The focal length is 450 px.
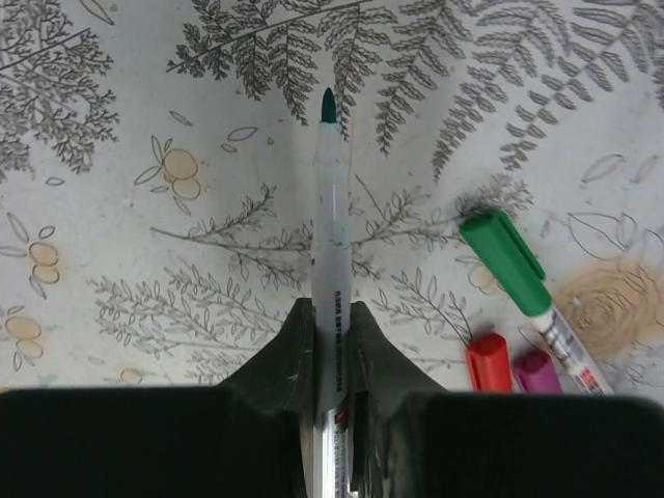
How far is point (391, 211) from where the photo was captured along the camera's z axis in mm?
143

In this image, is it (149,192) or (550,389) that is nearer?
(149,192)

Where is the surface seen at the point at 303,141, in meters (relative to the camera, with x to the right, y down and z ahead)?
(-0.008, -0.032, 0.133)

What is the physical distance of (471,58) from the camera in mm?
122

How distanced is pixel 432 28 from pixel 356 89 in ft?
0.08

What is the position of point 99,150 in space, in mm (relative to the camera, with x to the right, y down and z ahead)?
(-70, -30, 136)

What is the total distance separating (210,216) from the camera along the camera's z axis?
0.14 meters

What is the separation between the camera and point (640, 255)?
149mm

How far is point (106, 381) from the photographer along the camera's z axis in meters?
0.18

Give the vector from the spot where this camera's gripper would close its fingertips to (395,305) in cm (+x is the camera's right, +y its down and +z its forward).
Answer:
(2.2, 0.0, 1.1)

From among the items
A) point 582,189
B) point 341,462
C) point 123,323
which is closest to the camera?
point 341,462

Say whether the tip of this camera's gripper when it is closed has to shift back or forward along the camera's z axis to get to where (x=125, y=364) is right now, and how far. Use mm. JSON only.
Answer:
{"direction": "forward", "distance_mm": 26}

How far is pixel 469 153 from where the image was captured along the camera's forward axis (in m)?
0.13

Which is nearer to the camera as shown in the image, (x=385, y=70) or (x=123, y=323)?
(x=385, y=70)

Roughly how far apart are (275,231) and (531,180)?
82 mm

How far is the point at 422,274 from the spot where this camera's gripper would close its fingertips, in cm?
3.3

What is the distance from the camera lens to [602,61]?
0.12 meters

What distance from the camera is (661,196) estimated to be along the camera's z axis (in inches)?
5.48

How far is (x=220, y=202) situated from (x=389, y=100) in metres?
0.06

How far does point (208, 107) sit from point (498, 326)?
0.407ft

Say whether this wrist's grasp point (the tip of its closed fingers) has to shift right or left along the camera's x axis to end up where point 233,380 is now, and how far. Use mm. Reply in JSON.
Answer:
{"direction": "left", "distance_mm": 18}

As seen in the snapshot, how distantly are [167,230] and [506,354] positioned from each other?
126 millimetres

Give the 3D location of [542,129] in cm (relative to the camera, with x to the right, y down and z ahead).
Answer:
(6.1, -3.5, 13.0)

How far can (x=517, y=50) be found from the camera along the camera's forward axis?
0.12 m

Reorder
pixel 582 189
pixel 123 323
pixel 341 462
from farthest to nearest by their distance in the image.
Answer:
pixel 123 323 > pixel 582 189 > pixel 341 462

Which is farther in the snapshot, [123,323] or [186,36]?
[123,323]

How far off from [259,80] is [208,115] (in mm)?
18
